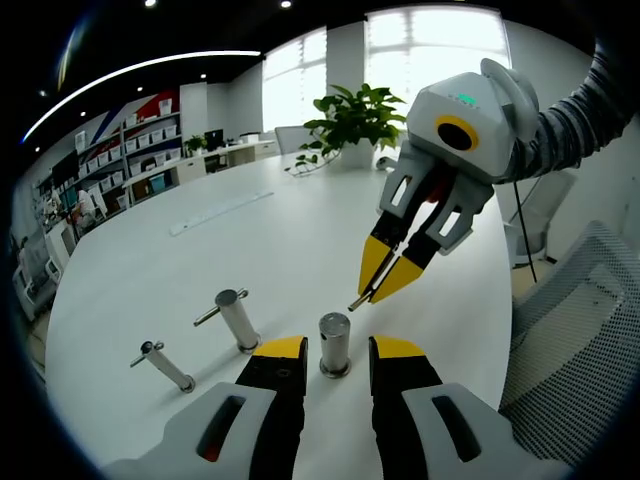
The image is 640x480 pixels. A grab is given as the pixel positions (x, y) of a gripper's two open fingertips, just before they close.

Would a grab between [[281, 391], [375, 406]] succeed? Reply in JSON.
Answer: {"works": false, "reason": "misses"}

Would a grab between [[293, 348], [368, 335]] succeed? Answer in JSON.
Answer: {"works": true}

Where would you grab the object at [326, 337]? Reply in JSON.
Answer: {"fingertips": [[291, 345], [374, 350]]}

